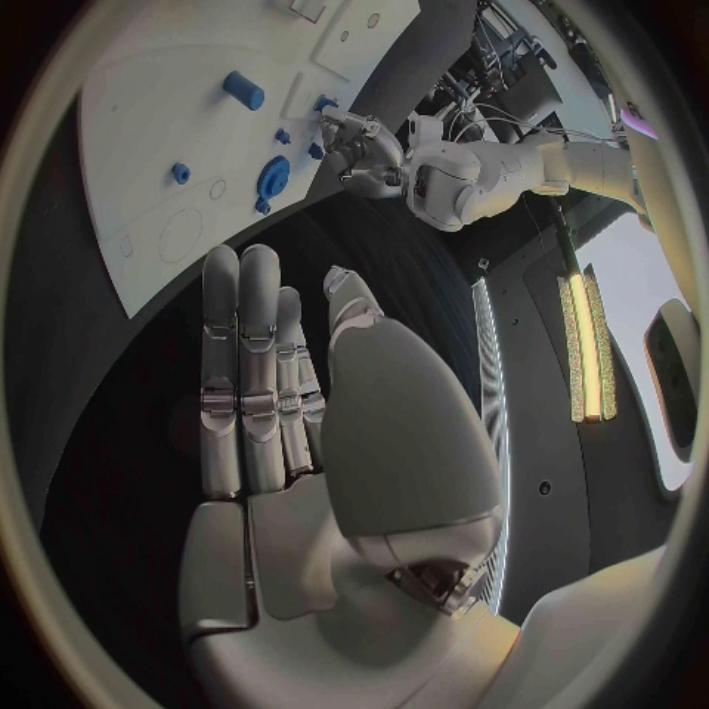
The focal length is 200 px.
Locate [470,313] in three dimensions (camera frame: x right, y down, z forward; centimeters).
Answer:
(152.3, -40.7, 220.6)

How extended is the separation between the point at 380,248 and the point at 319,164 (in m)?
0.930

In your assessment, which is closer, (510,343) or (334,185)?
(334,185)

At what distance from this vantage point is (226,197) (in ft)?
0.656

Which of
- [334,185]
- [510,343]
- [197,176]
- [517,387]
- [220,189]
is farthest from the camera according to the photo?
[510,343]

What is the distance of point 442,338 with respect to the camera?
1.409 meters

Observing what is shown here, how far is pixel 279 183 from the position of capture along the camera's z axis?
257 mm

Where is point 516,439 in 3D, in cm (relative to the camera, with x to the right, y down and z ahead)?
(122.9, 49.8, 110.9)

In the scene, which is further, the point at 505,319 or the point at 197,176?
the point at 505,319

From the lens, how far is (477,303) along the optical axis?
2.412 meters

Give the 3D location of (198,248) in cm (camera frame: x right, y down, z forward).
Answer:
(-20.6, -11.6, 21.4)

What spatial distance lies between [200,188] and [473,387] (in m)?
1.910

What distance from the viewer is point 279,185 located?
0.853 ft

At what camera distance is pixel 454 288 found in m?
2.051

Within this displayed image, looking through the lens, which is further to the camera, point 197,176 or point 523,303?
point 523,303

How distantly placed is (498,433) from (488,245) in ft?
7.594

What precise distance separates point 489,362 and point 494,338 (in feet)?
0.940

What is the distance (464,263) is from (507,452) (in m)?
2.330

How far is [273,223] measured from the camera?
15.07 inches

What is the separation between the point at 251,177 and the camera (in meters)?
0.215

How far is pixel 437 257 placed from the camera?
80.83 inches

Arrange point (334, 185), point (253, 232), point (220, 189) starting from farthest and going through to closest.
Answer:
point (334, 185), point (253, 232), point (220, 189)

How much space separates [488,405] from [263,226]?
1859 mm
